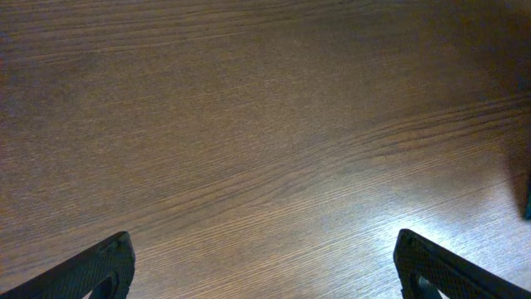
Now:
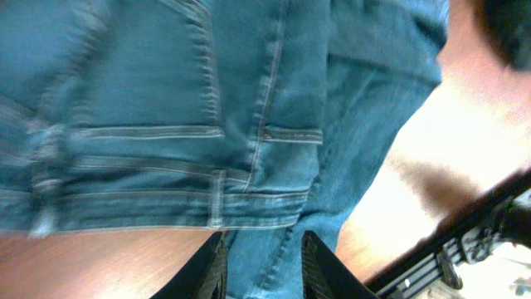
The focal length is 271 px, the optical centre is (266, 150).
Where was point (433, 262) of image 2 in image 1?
out of view
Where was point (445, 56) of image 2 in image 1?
out of view
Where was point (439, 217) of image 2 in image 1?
out of view
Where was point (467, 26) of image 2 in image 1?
out of view
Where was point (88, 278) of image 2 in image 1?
out of view
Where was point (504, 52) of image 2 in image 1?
out of view
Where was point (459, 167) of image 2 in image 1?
out of view
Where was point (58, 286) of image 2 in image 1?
out of view
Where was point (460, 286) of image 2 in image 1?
out of view
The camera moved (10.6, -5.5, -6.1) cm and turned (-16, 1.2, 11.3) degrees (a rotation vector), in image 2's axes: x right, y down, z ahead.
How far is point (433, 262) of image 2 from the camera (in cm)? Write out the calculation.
Match in image 1: out of view, so can't triangulate
Depth ~ 42.5 cm
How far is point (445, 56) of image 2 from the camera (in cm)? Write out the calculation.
Match in image 1: out of view, so can't triangulate
Depth ~ 40.1 cm
